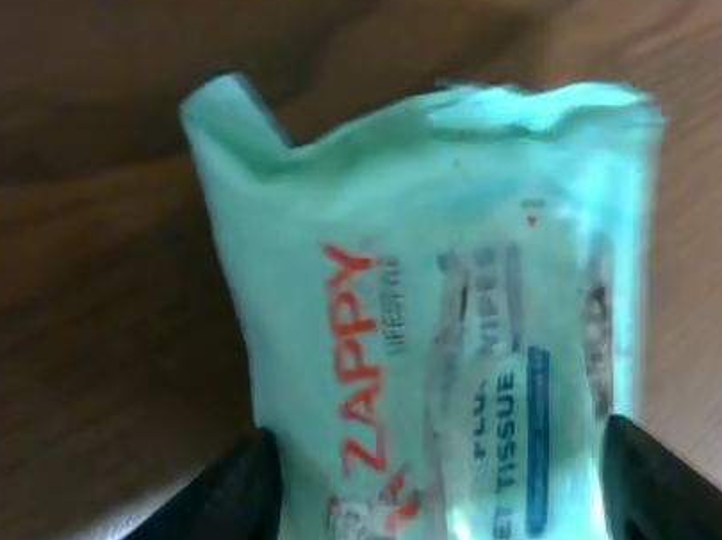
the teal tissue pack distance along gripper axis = 0.3 inches
